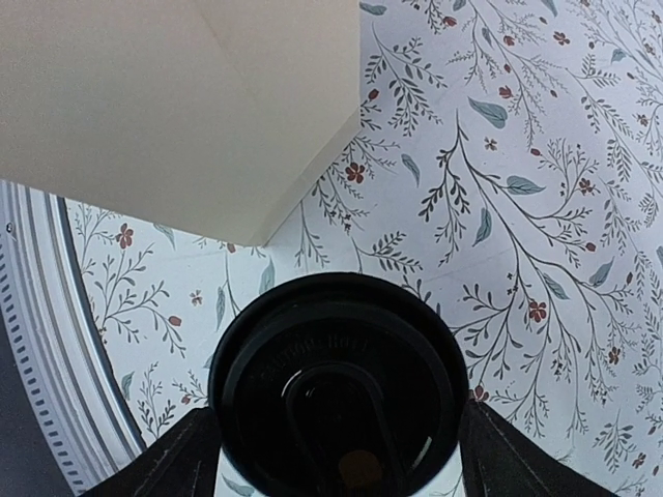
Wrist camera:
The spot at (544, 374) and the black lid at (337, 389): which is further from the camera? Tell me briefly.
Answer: The spot at (544, 374).
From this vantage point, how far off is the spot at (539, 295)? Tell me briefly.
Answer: 22.2 cm, roughly.
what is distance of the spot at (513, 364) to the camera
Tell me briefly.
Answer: 21.9 cm.
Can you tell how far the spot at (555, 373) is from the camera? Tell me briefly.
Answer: I'd say 21.6 cm.
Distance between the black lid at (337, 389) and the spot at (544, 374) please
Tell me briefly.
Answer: I'd say 19.4 cm.
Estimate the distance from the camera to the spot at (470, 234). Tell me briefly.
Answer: Estimated at 22.9 cm.
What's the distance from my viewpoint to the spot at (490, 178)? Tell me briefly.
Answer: 23.1 cm.
